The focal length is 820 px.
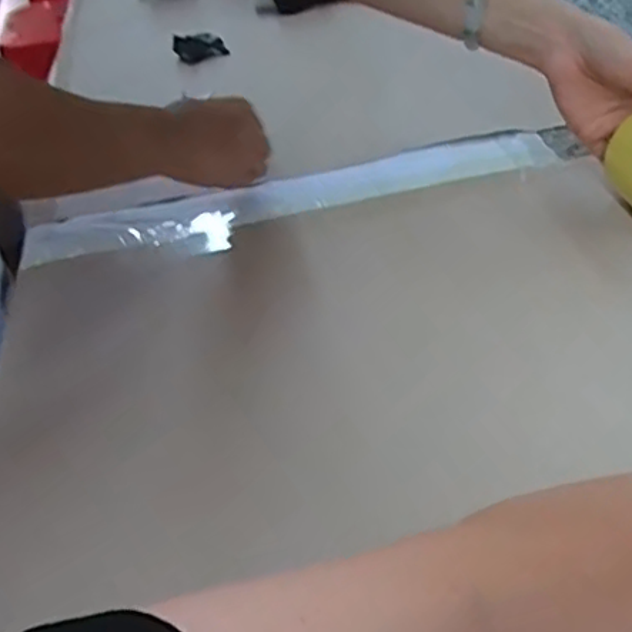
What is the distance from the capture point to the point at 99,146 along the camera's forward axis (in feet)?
1.50

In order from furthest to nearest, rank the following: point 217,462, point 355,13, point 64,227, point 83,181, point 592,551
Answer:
point 355,13
point 64,227
point 217,462
point 83,181
point 592,551

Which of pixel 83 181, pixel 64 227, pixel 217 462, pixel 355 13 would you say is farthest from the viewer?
pixel 355 13

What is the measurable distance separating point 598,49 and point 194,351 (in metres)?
0.36

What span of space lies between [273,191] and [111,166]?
0.801ft

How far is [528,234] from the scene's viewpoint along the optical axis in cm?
60.8

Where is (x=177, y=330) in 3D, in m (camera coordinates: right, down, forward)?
(-0.098, 0.010, 0.578)

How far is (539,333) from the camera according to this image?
0.58 m

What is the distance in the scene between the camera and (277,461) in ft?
1.83

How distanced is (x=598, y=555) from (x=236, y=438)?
322 millimetres

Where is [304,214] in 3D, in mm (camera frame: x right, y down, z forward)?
(-10, -85, 679)

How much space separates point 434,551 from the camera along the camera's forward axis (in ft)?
0.85

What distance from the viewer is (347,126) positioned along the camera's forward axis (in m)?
0.87

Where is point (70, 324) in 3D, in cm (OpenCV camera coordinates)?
(-17.4, 0.6, 58.0)

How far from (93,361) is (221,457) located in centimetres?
11.1

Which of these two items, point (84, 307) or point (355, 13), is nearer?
point (84, 307)

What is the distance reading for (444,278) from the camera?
0.59 meters

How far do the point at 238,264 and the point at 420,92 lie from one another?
0.37m

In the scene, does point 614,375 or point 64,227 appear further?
point 64,227

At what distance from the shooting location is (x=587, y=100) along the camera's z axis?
1.984 feet

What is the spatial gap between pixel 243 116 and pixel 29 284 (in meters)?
0.23

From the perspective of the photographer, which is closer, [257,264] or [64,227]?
[257,264]

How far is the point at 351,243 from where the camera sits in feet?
1.99
